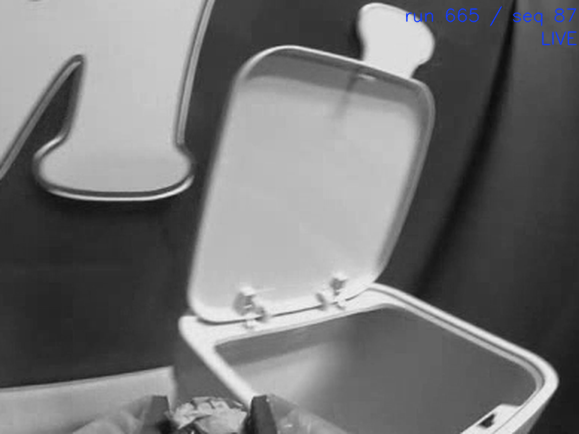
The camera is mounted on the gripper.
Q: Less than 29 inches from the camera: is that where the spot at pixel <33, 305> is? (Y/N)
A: Y
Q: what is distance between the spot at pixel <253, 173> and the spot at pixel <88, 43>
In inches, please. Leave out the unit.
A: 8.0
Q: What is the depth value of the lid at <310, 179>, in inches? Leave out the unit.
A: 11.5
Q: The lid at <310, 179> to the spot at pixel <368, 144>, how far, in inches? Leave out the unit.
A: 2.1
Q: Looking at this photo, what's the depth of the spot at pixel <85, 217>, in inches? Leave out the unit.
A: 15.9
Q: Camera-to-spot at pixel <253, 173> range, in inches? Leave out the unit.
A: 10.3
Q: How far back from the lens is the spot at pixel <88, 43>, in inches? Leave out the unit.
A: 13.2
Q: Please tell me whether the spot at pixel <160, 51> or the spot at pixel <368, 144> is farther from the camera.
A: spot at pixel <160, 51>
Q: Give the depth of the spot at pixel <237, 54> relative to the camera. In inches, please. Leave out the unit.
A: 16.9
